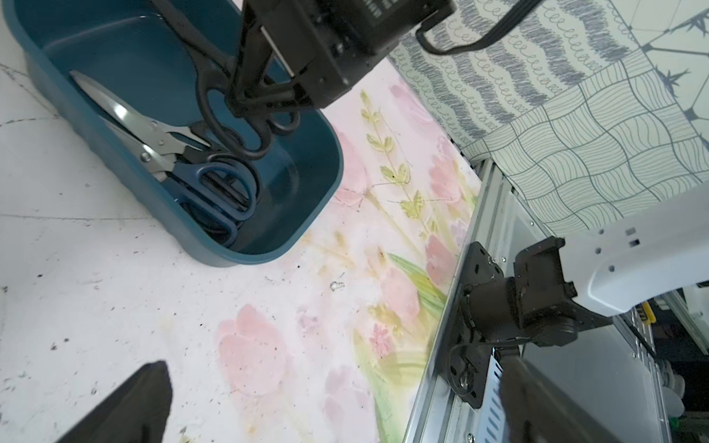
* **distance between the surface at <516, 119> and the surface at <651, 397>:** 57.2 cm
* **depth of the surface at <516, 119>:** 60.9 cm
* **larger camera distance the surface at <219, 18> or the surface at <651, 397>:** the surface at <651, 397>
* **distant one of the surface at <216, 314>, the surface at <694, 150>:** the surface at <694, 150>
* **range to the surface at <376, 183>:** 44.5 cm
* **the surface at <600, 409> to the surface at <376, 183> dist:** 49.9 cm
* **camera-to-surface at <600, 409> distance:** 60.5 cm
